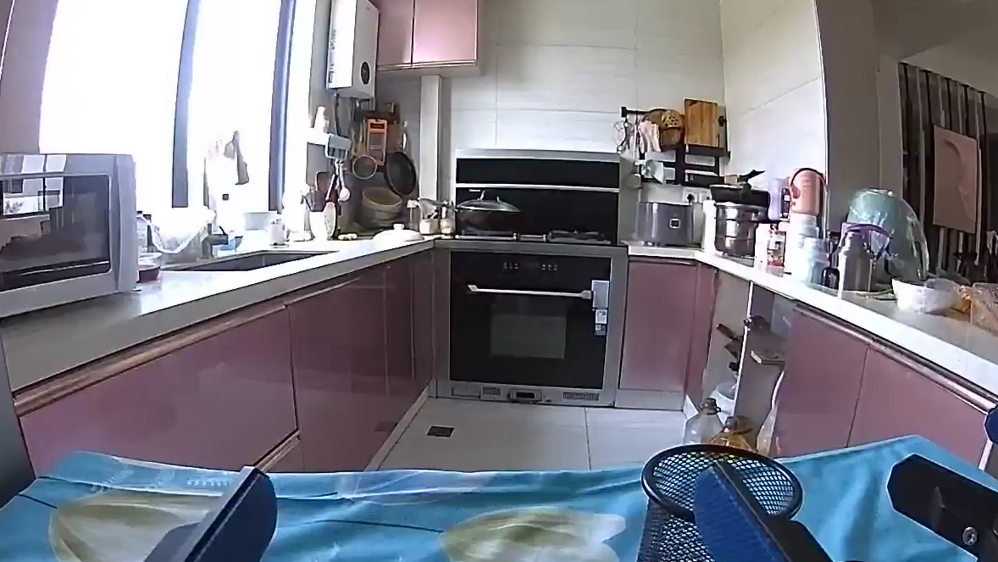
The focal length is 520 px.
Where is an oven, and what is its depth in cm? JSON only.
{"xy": [532, 315], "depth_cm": 242.8}
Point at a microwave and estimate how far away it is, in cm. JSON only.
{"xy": [62, 212], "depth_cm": 61.0}
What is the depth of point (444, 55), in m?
2.505
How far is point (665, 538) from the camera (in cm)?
23.2
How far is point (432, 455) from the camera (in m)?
1.975
